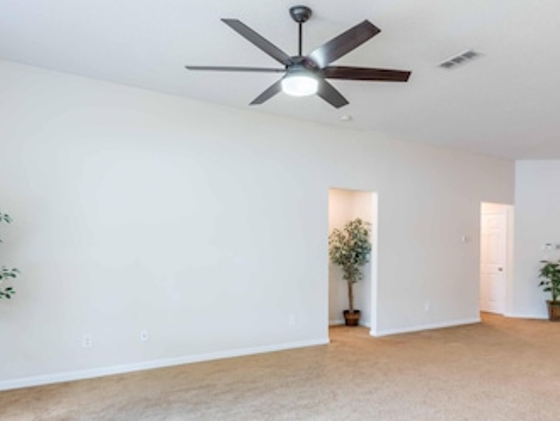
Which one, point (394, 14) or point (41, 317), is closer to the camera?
point (394, 14)

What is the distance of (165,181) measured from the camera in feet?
16.0

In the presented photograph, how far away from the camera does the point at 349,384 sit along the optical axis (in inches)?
159

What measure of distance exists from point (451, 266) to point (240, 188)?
378 cm

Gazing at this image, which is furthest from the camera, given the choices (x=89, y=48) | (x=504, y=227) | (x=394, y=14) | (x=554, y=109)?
(x=504, y=227)

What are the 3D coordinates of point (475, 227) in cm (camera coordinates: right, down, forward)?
(331, 31, 724)

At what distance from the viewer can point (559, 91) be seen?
4.37 m

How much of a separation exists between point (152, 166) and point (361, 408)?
3.16 m

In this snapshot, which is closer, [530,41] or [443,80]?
[530,41]

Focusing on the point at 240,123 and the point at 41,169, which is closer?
the point at 41,169

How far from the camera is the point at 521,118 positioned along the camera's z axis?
5.32 meters

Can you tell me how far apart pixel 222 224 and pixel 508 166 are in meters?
5.46

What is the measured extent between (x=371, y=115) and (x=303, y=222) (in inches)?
60.5

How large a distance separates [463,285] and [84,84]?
5.98 meters

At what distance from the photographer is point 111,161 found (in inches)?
184

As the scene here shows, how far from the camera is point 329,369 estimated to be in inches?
179

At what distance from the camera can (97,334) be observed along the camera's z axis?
4479 mm

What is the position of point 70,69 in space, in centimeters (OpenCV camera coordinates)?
(-188, -126, 441)

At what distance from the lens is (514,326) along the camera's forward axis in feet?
21.9

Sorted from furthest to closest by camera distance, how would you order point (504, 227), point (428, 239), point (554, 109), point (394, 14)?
point (504, 227) → point (428, 239) → point (554, 109) → point (394, 14)

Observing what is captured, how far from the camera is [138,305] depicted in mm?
4672

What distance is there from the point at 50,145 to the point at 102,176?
1.67ft

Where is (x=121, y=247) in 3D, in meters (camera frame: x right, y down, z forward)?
(-1.56, 0.40, 4.64)
